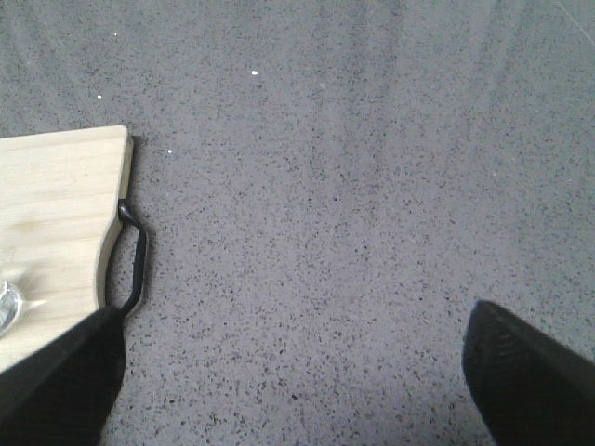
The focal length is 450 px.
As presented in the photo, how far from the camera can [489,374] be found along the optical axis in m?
0.106

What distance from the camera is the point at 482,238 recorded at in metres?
0.335

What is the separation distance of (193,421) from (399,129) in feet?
0.937

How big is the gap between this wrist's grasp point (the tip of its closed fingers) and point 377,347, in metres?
0.185

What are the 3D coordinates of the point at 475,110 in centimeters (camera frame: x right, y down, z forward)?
(16.1, -9.5, 42.1)

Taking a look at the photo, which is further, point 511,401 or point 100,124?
point 100,124

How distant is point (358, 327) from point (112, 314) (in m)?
0.212

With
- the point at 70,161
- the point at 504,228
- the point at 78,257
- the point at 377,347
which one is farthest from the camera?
the point at 70,161

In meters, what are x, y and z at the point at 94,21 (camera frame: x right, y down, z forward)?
(-0.242, -0.225, 0.538)

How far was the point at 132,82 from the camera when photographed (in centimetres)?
46.6

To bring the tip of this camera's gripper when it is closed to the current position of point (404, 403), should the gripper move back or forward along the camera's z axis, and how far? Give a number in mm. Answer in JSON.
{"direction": "forward", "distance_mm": 150}

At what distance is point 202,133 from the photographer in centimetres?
41.6

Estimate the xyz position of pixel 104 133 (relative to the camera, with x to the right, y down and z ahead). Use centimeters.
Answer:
(-16.8, -6.9, 39.3)

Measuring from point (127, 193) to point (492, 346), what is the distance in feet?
1.087

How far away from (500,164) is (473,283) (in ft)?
0.393

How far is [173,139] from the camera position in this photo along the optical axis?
1.354 feet

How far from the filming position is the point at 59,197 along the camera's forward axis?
1.148 feet

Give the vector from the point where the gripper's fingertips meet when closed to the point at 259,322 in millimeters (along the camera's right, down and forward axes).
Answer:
(-28, 41, 184)

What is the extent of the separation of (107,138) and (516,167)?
1.123 feet

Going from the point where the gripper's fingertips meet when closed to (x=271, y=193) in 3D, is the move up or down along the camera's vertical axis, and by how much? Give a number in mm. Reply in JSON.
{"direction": "up", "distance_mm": 48}

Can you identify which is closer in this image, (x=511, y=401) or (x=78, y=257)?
(x=511, y=401)

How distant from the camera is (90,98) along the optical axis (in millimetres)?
452

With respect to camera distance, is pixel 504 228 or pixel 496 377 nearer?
pixel 496 377

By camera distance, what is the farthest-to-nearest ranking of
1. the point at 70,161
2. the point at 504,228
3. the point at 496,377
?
1. the point at 70,161
2. the point at 504,228
3. the point at 496,377

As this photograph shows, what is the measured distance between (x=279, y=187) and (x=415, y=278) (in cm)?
13.0

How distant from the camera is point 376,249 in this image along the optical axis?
333 millimetres

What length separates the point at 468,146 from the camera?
393mm
